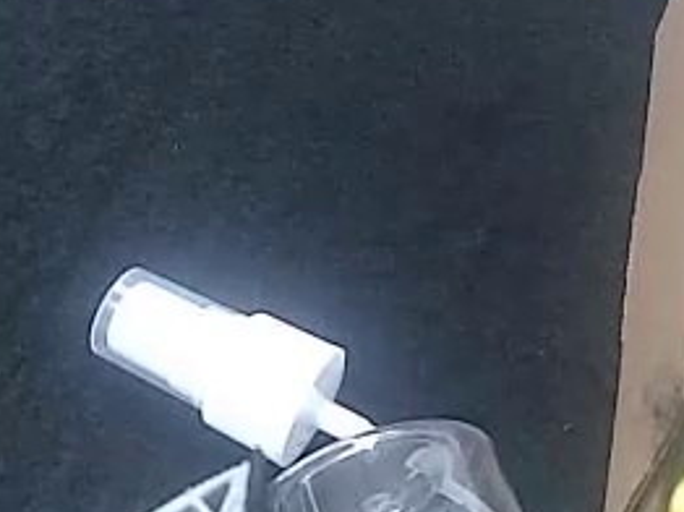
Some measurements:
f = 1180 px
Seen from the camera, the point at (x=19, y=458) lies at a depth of 0.219m.
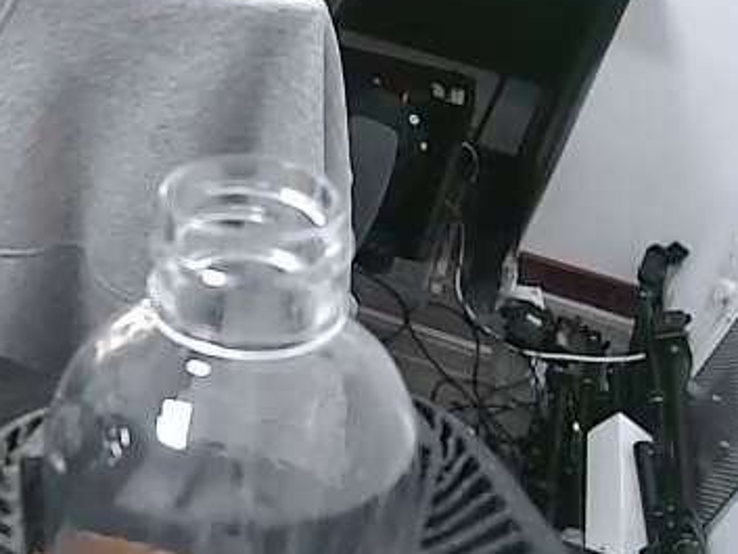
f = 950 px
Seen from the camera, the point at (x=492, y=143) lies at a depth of 1.666m.
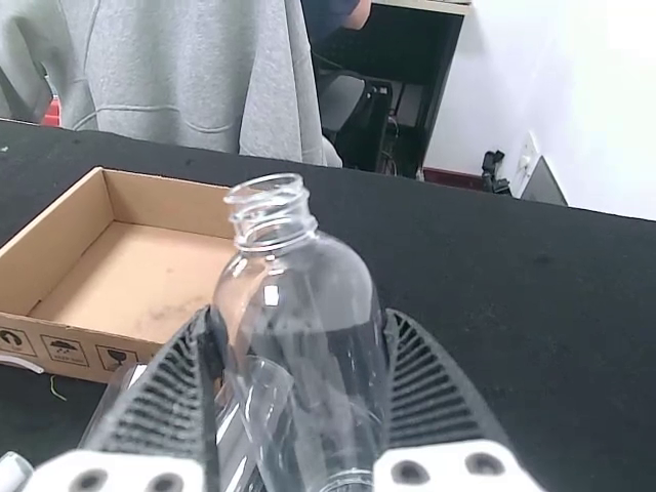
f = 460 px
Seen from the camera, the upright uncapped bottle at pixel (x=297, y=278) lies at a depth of 0.110m.
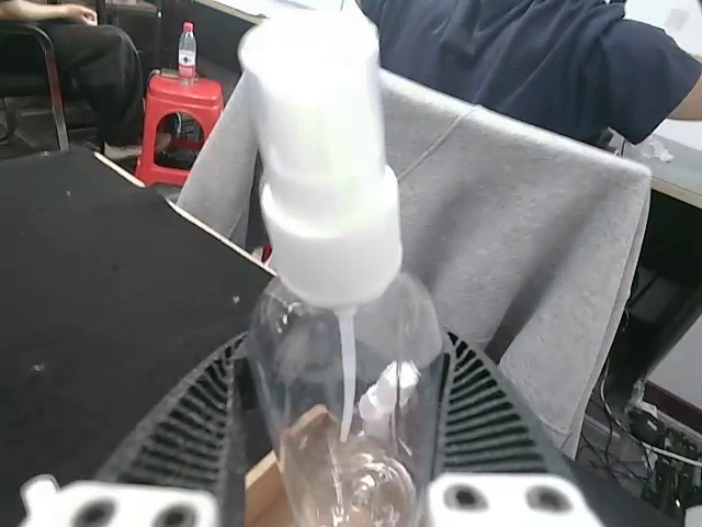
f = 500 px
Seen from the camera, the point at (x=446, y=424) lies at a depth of 0.097m.
